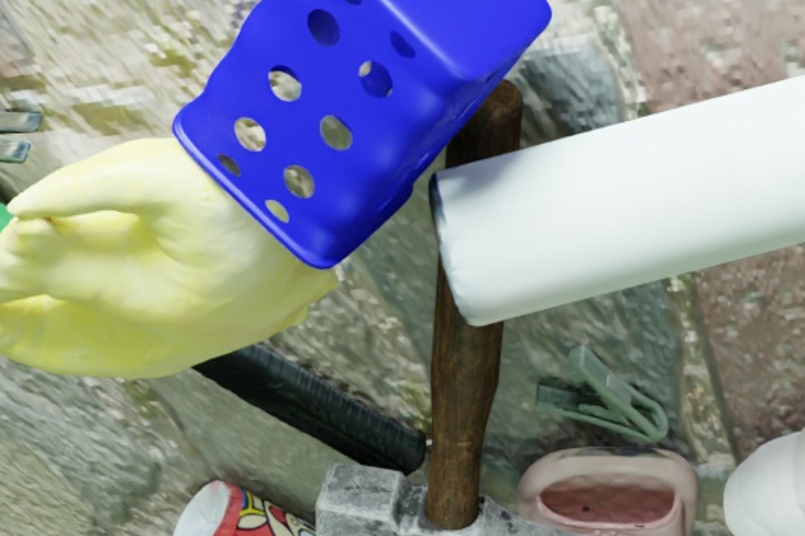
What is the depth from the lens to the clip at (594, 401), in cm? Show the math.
Edges: (540, 380), (670, 431)
True size parallel to the image plane ≈ 7.5 cm
Size in the image = sqrt((670 - 540)^2 + (431 - 380)^2) = 140 px
Focal length ≈ 1390 px
Depth = focal length * true size / size in the image = 1390 * 7.5 / 140 = 74.5 cm
